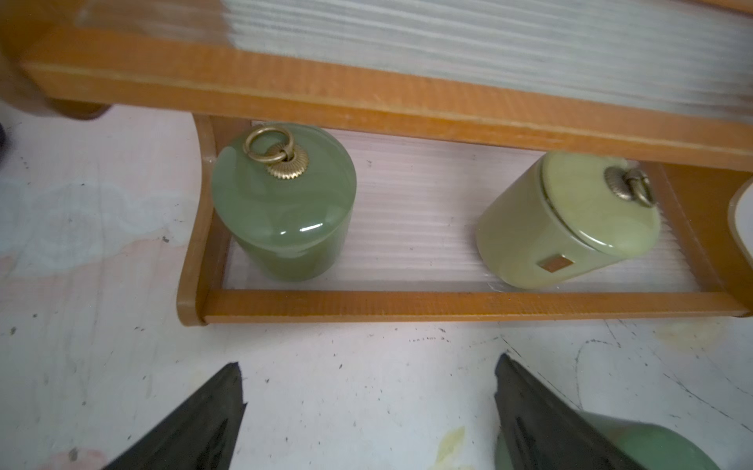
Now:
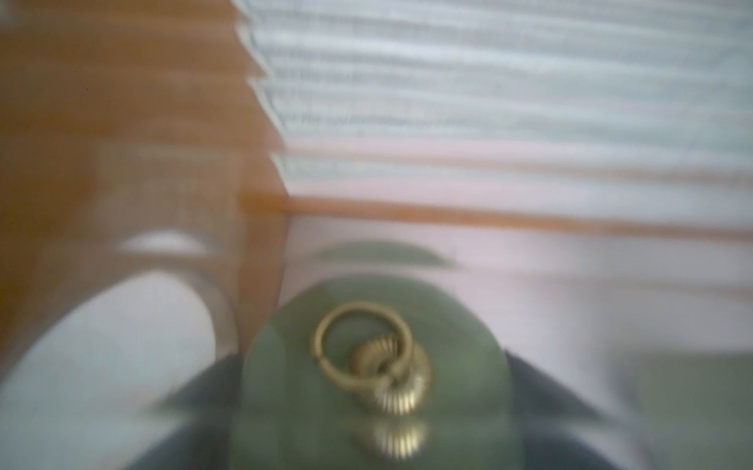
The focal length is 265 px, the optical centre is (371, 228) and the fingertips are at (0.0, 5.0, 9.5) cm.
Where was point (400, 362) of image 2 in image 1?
[287, 147]
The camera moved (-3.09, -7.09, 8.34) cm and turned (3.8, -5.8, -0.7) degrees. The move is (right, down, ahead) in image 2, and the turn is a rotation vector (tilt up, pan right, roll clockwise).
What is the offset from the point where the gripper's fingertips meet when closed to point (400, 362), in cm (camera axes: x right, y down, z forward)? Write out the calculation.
In image 1: (287, 147)
Lens distortion: small, but non-square pixels can throw off triangulation
Depth ≈ 7.6 cm
Right of the camera ≈ 0.8 cm
Down from the camera ≈ 3.6 cm
Offset = (right, down, depth) - fingertips = (0.8, 3.6, 7.6) - (0.0, 5.0, 9.5) = (0.8, -1.4, -1.9) cm
Between the fingers? no
